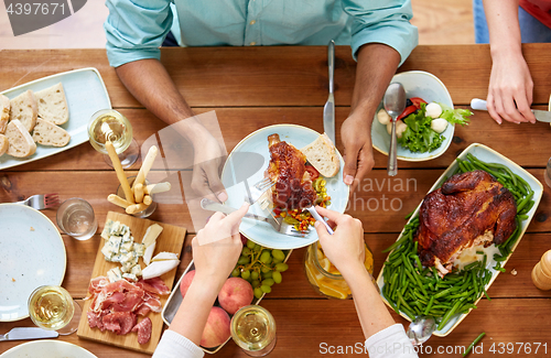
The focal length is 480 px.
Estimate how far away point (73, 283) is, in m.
0.927
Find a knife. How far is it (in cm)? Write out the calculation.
Location: (332, 98)
Endpoints: (332, 40), (333, 143)
Span in pixels = √((333 − 332)² + (143 − 40)²) = 103 px
Actual span ≈ 20.7 cm
Depth = focal length × actual span ÷ span in pixels = 480 × 20.7 ÷ 103 = 96.5 cm
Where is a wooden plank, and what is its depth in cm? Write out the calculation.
Location: (104, 266)
Endpoints: (114, 345), (153, 221)
Span in pixels = √((153 − 114)² + (345 − 221)²) = 130 px
Actual span ≈ 25.0 cm
Depth = focal length × actual span ÷ span in pixels = 480 × 25.0 ÷ 130 = 92.3 cm
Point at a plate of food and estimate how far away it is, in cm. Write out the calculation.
Location: (458, 238)
Endpoints: (406, 317), (511, 161)
Span in pixels = √((511 − 406)² + (317 − 161)²) = 188 px
Actual span ≈ 35.2 cm
Depth = focal length × actual span ÷ span in pixels = 480 × 35.2 ÷ 188 = 89.9 cm
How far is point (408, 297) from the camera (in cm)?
90.3
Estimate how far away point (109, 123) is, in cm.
93.4
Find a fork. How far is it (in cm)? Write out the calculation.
Location: (270, 219)
Endpoints: (201, 202), (308, 234)
Span in pixels = √((308 − 201)² + (234 − 202)²) = 112 px
Actual span ≈ 21.0 cm
Depth = focal length × actual span ÷ span in pixels = 480 × 21.0 ÷ 112 = 90.0 cm
